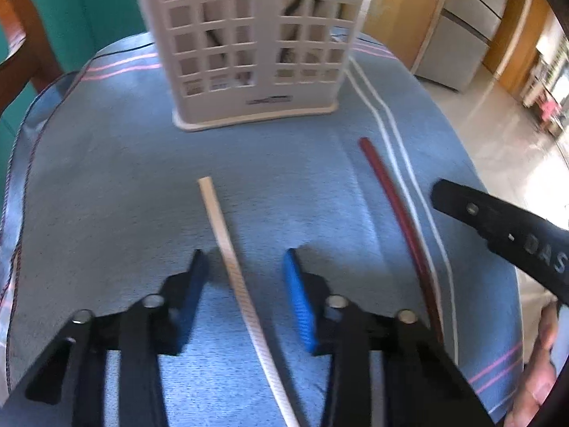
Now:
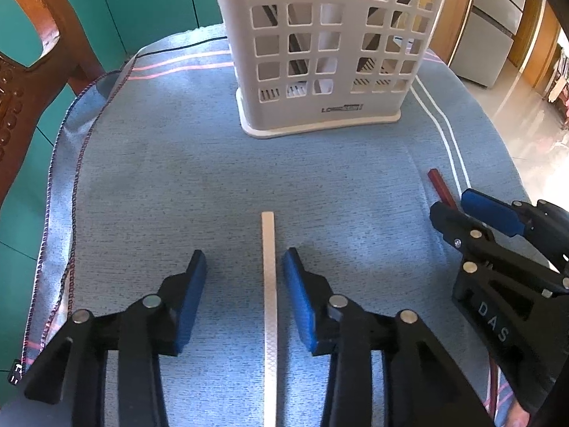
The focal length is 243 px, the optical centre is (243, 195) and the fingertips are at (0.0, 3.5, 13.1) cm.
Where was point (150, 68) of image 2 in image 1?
[102, 69]
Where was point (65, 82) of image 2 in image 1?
[27, 81]
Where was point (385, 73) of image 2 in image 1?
[310, 63]
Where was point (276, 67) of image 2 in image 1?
[196, 62]
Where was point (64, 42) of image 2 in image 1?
[29, 44]
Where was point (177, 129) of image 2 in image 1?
[119, 124]
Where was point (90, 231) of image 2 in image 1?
[37, 216]
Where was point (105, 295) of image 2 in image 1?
[44, 273]
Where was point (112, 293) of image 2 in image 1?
[50, 271]
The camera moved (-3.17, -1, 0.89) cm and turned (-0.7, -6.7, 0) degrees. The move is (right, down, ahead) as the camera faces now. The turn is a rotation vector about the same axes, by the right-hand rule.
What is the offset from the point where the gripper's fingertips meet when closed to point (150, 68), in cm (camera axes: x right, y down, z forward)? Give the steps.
Same point in image 1: (102, 69)
Lens distortion: too large to triangulate
Estimated depth ~ 20.6 cm
Right of the camera ~ -9.3 cm
Down from the camera ~ -12.7 cm
From the fingertips = (right, down, depth) - fingertips = (-9.3, -12.7, 20.6) - (0.0, 3.5, 13.1) = (-9.3, -16.2, 7.5) cm
Between the fingers? no
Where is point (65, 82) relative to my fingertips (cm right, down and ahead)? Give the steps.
Same point in image 1: (27, 81)
Lens distortion: too large to triangulate
Estimated depth ~ 15.6 cm
Right of the camera ~ -15.9 cm
Down from the camera ~ -10.2 cm
From the fingertips = (right, down, depth) - fingertips = (-15.9, -10.2, 15.6) - (0.0, 3.5, 13.1) = (-15.9, -13.7, 2.5) cm
Between the fingers? no
